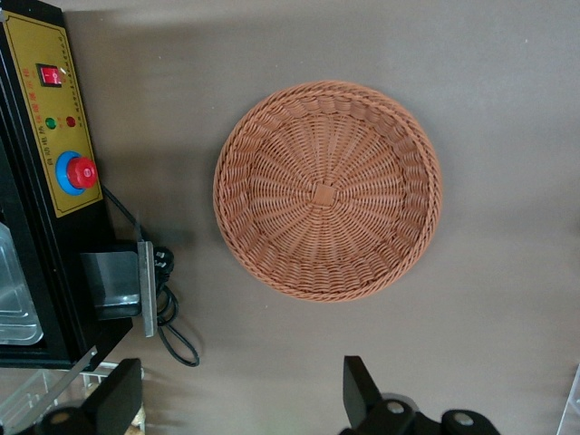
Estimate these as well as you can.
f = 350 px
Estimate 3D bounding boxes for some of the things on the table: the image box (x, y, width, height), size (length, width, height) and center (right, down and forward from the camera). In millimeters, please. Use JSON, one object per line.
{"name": "round wicker basket", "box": [214, 81, 227, 221], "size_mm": [284, 283, 58], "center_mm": [47, -29, 478]}

